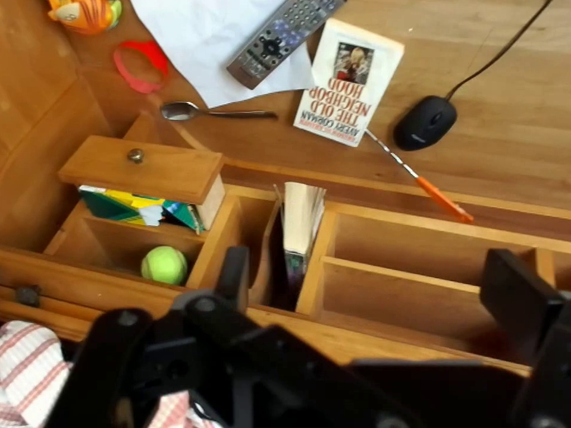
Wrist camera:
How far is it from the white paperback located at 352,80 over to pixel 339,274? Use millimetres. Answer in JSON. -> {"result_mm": 265}
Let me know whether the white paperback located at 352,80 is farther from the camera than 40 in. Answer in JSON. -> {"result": false}
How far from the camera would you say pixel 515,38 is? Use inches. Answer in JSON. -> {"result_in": 20.4}
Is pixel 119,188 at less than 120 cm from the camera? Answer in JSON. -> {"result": true}
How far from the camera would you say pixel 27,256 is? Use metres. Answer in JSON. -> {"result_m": 0.524}
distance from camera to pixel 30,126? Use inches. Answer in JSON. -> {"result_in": 25.9}
